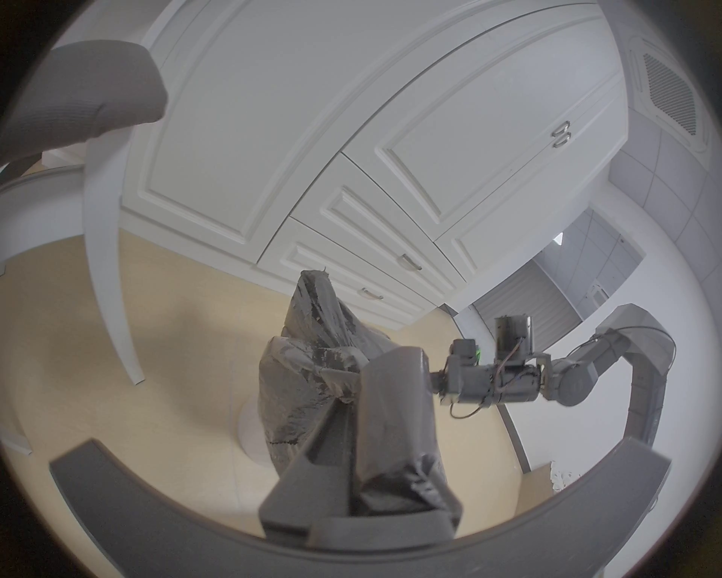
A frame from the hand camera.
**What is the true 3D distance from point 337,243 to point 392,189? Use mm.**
Straight-line distance, point 337,243 to point 392,189: 200 mm.

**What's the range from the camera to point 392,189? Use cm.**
The range from the camera to point 392,189 is 43.0 cm.

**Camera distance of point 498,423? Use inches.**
From where the picture was taken, point 498,423 is about 52.1 in away.

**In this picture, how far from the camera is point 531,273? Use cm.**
From the viewpoint of this photo, point 531,273 is 436.0 cm away.

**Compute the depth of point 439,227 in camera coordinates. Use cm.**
From where the picture was taken, point 439,227 is about 55.2 cm away.

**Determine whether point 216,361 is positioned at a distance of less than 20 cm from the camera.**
No

